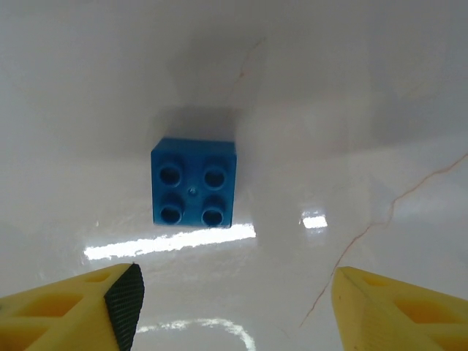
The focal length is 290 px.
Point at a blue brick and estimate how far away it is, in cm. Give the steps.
Position in the image: (192, 171)
Opposite edges: (190, 225), (194, 140)
Size in pixels = sqrt((194 - 190)^2 + (225 - 140)^2) = 85 px
Physical size ≈ 3.4 cm
Distance = focal length * physical size / size in pixels = 290 * 3.4 / 85 = 11.6 cm
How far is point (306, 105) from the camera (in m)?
0.12
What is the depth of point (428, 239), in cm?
14.2
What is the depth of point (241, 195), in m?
0.13
